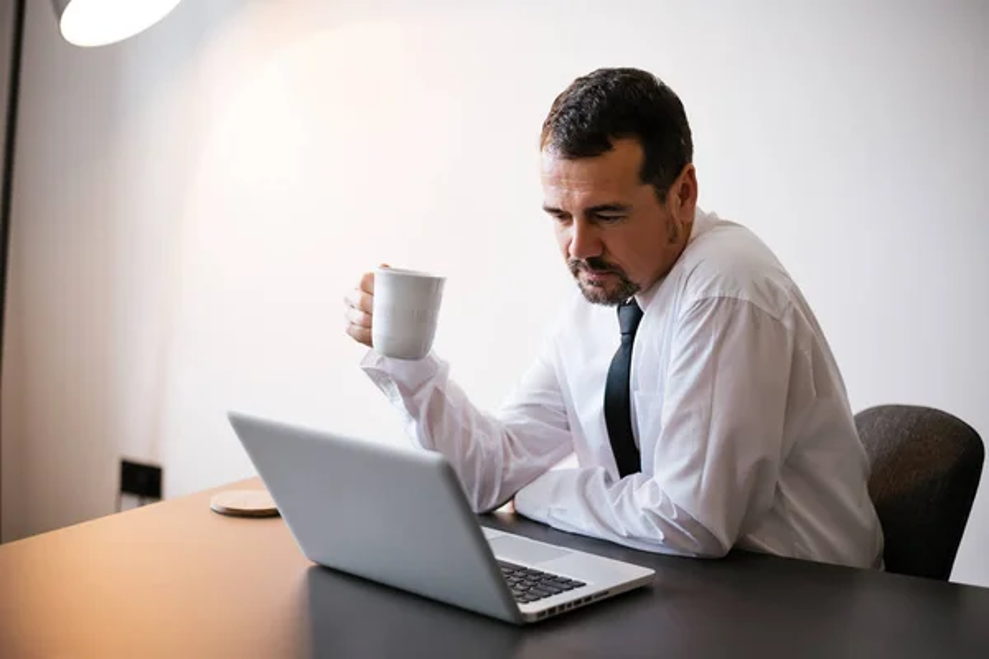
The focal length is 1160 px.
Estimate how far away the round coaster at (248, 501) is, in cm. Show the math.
Endpoints: (209, 502), (276, 504)
Real span ≈ 8.4 cm
Span in the image = √((276 − 209)² + (504 − 502)²) = 67 px
Depth = focal length × real span ÷ span in the image = 1160 × 8.4 ÷ 67 = 145.4 cm
